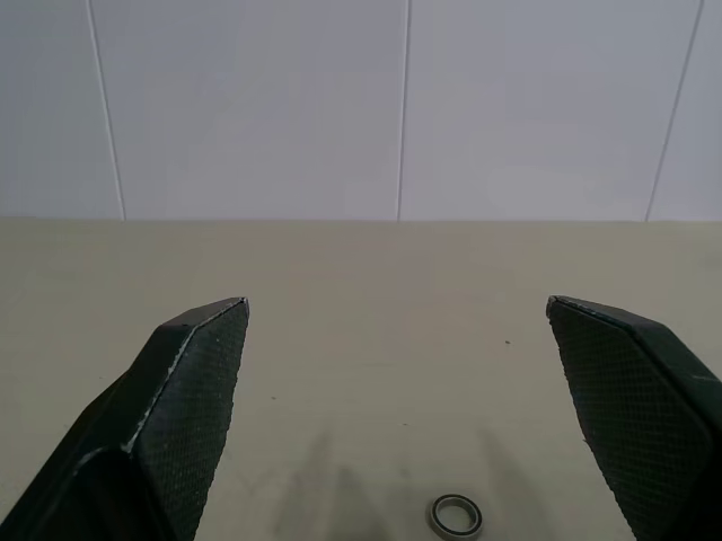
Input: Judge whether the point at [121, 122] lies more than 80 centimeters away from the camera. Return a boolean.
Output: False
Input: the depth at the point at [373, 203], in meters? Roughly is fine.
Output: About 0.61 meters.
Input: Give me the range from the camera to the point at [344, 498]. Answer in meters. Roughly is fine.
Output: About 0.19 meters.
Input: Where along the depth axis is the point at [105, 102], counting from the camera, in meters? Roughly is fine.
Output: About 0.55 meters.
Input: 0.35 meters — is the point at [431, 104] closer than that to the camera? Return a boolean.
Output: False
